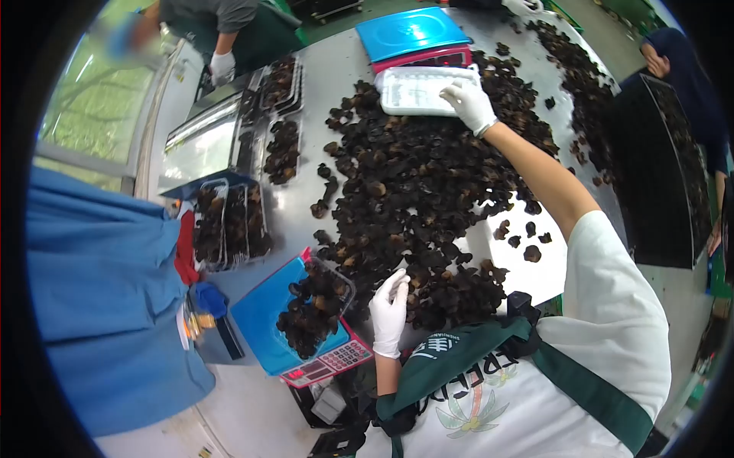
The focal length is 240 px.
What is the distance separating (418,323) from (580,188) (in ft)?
1.48

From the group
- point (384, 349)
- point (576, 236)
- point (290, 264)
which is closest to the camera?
point (576, 236)

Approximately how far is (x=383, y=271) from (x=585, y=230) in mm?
429

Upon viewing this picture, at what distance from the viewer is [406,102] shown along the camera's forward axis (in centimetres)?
49.7

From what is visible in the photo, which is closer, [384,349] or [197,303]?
[384,349]

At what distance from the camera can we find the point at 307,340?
0.46 m

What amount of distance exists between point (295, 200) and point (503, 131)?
1.776 ft

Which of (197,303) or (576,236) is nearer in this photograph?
(576,236)

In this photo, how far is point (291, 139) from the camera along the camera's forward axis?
611mm

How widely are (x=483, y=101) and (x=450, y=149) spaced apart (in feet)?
0.54

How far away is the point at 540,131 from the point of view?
19.03 inches

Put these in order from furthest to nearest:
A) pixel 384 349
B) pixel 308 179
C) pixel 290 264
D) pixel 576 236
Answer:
pixel 308 179, pixel 290 264, pixel 384 349, pixel 576 236

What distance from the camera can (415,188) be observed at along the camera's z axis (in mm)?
524

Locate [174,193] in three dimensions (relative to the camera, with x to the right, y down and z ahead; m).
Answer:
(-0.947, -0.177, 0.729)

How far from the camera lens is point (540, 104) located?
1.703 feet

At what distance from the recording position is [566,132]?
20.04 inches

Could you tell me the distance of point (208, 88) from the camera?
39.69 inches

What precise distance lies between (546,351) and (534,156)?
27.7 cm

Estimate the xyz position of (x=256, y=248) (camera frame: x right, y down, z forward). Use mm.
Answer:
(-370, 45, 609)

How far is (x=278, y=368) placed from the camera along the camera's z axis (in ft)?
1.62

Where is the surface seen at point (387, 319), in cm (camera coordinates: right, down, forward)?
(0.5, 14.6, 37.8)

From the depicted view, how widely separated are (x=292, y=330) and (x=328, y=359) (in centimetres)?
13.5

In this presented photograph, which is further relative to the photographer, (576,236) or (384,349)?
(384,349)
